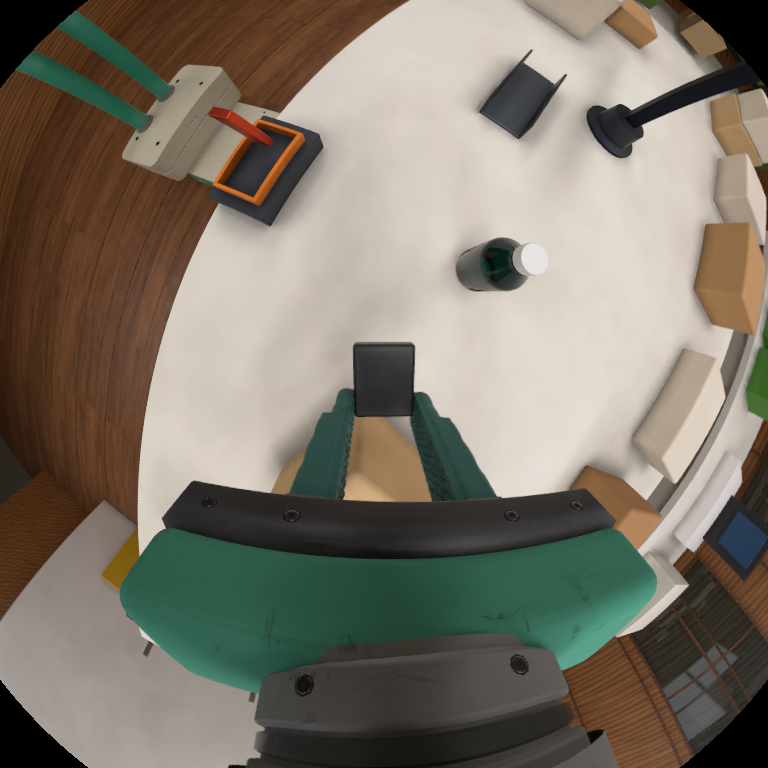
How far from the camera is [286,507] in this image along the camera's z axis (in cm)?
6.9

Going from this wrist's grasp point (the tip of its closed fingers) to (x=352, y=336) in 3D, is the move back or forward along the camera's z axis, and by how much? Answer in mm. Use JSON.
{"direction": "forward", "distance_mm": 157}

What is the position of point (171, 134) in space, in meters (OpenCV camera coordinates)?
(-0.701, -0.823, 0.521)

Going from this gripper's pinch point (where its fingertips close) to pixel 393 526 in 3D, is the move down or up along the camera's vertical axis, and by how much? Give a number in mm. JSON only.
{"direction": "down", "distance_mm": 19}

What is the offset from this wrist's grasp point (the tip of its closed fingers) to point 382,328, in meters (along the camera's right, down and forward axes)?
(-0.001, -0.086, 0.156)

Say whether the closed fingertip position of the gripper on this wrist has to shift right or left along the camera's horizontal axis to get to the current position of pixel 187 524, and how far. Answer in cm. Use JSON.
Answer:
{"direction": "left", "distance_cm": 4.8}

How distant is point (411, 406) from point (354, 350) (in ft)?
0.175

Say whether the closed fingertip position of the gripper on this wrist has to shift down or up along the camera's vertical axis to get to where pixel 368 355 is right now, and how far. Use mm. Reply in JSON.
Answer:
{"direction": "up", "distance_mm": 34}

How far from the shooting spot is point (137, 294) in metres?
1.054

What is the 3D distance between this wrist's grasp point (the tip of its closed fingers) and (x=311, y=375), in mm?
197

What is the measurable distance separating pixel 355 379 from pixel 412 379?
37mm

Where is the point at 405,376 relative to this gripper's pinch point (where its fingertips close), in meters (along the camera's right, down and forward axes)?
(0.015, -0.021, -0.019)

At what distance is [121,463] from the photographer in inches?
52.76

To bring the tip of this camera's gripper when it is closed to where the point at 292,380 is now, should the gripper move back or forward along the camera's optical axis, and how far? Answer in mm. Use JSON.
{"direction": "forward", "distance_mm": 171}

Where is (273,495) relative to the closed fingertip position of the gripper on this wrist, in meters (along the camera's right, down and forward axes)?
(-0.030, 0.015, -0.135)

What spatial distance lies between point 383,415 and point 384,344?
0.158ft

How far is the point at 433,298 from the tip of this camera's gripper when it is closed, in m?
0.202

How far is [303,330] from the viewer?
36.0cm

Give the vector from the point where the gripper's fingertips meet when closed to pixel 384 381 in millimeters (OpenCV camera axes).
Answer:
(1, -17, -18)

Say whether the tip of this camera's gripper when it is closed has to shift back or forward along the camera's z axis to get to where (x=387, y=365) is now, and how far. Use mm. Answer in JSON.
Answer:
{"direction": "back", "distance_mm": 21}
